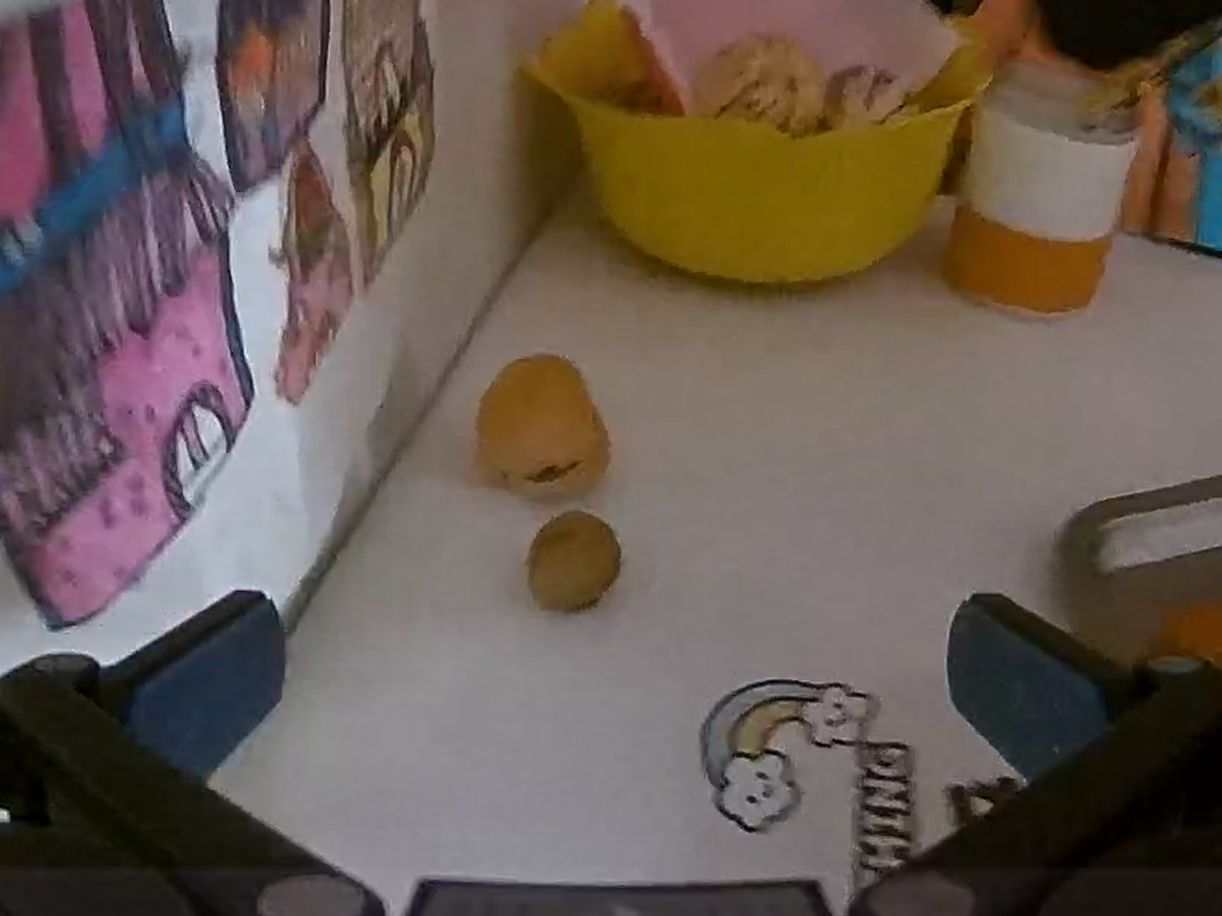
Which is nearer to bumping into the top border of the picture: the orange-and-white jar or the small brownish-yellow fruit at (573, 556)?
The orange-and-white jar.
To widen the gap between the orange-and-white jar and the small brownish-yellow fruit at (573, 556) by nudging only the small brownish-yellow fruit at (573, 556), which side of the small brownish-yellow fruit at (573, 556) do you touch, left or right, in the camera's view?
Right.
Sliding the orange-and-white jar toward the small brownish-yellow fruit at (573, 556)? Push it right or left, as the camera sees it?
Left.
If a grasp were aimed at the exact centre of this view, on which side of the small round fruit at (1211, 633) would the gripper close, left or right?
Left.
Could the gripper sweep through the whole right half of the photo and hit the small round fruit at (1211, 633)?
Yes.
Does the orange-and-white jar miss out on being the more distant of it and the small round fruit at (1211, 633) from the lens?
No.
